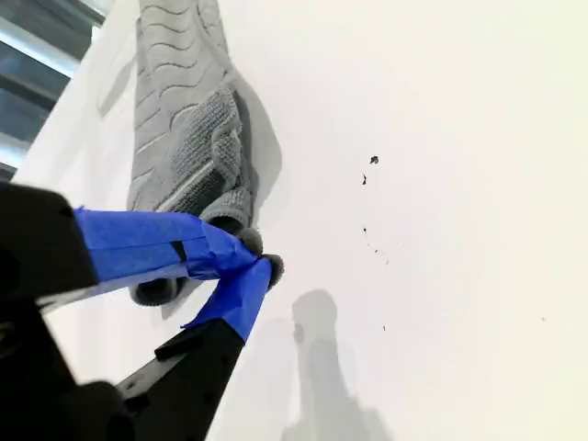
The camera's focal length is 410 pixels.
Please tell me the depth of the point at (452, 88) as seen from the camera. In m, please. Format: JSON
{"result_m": 0.132}
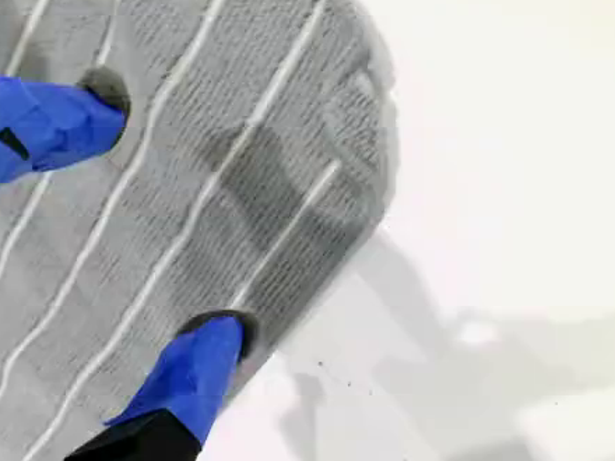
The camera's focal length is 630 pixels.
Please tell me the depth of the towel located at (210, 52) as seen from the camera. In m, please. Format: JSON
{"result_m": 0.151}
